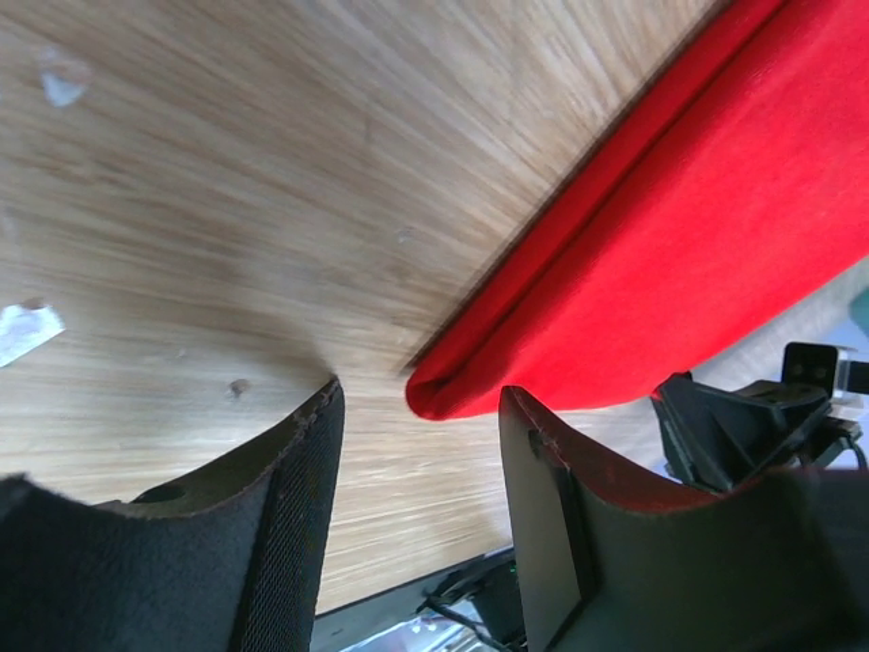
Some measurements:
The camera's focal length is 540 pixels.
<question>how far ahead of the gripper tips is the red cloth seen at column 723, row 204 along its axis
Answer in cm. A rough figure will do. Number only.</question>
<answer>5</answer>
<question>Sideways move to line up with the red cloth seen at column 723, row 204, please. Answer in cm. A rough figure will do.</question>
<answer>right by 9</answer>
